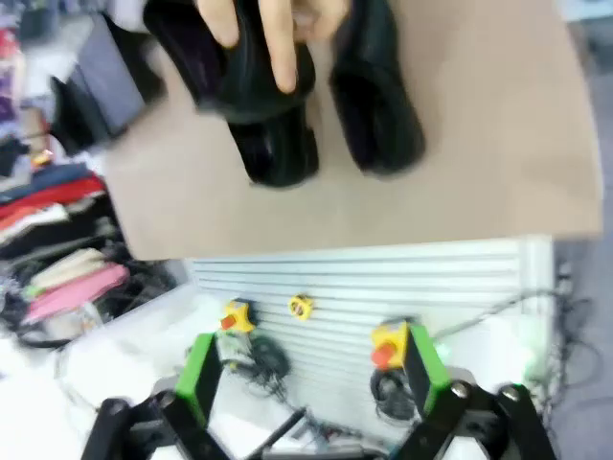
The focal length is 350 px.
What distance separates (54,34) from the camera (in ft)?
6.680

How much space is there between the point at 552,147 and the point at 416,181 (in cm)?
17.3

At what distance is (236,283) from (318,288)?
0.307 metres

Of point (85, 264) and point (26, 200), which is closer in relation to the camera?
point (26, 200)

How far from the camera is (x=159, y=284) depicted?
11.173 ft

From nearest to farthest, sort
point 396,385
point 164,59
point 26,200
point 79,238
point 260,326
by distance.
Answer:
point 164,59
point 396,385
point 260,326
point 26,200
point 79,238

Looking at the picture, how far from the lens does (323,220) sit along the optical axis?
0.527 metres

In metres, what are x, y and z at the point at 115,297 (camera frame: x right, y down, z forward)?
(-2.074, 0.678, 3.350)

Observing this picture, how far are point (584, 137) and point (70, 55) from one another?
12.314ft

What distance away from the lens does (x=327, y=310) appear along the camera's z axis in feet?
2.602

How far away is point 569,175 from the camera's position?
0.293m

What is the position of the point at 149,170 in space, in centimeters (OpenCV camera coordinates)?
(-39.2, -16.3, 80.3)

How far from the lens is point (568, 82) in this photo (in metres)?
0.258

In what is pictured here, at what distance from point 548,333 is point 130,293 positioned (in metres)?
3.840

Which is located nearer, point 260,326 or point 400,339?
point 400,339

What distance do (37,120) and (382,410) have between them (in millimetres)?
6590

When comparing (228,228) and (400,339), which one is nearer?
(400,339)

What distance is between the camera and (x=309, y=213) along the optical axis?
0.537 meters

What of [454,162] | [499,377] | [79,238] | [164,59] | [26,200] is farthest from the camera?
[79,238]

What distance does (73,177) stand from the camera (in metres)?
1.582

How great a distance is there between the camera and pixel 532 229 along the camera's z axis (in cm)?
34.0

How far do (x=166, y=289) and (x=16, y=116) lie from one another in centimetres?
500.0

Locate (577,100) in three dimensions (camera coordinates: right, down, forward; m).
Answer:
(0.278, -0.138, 0.259)
